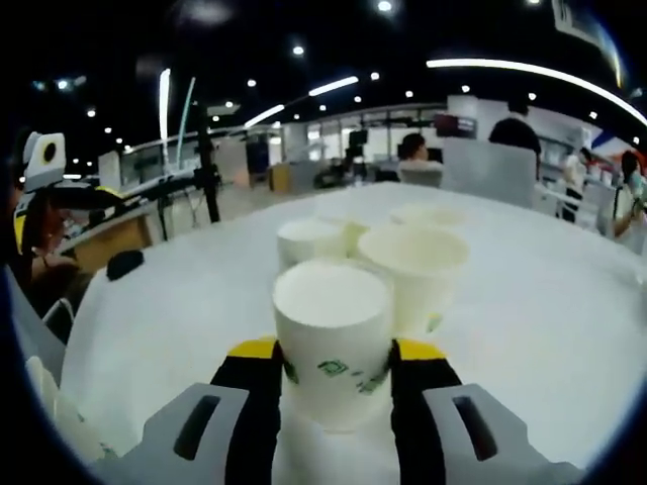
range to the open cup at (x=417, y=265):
10.8 centimetres
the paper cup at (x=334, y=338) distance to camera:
7.1 centimetres
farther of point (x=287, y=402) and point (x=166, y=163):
point (x=166, y=163)
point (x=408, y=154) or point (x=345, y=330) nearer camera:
point (x=345, y=330)
